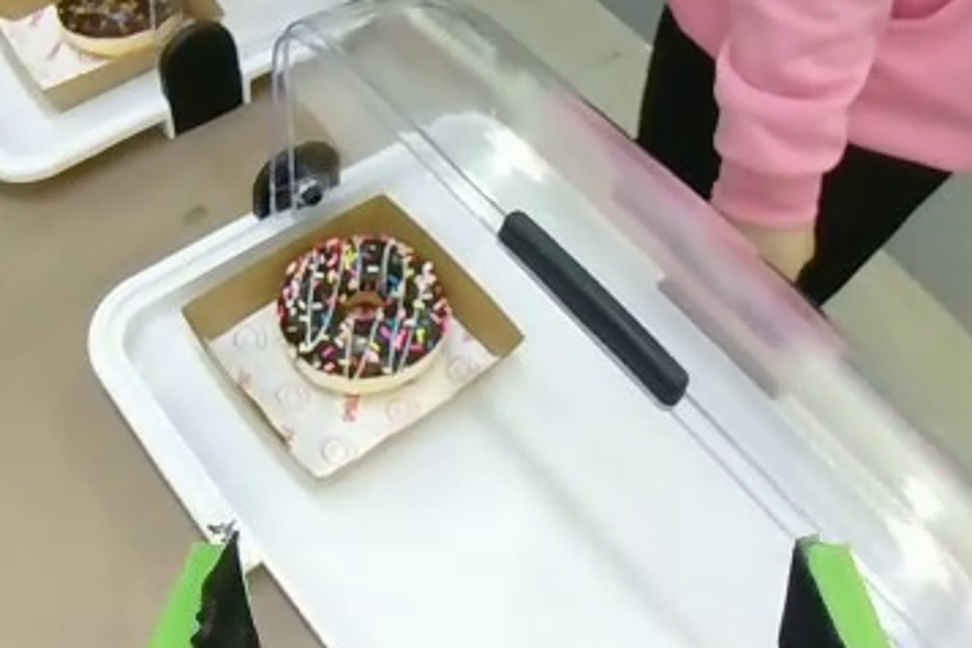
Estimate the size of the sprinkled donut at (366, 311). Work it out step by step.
Physical span ≈ 8.8 cm
Opposite edges: (289, 343), (438, 283)
Apparent span = sqrt((438 - 289)^2 + (343 - 283)^2) = 161 px
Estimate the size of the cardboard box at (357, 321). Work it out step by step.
Physical span ≈ 14.0 cm
Opposite edges: (252, 402), (447, 254)
Apparent span = sqrt((447 - 252)^2 + (402 - 254)^2) = 245 px
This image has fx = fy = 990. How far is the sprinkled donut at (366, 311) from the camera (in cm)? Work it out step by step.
Depth = focal length * physical span / apparent span = 990 * 8.8 / 161 = 54.1 cm
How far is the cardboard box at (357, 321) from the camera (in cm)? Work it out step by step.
Depth = focal length * physical span / apparent span = 990 * 14.0 / 245 = 56.6 cm
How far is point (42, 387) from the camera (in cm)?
51.5
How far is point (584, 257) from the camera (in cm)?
36.4
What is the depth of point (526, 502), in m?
0.509
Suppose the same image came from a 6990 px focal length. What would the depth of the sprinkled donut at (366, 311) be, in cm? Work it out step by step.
Depth = focal length * physical span / apparent span = 6990 * 8.8 / 161 = 382.1 cm
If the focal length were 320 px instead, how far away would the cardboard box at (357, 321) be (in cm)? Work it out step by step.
Depth = focal length * physical span / apparent span = 320 * 14.0 / 245 = 18.3 cm
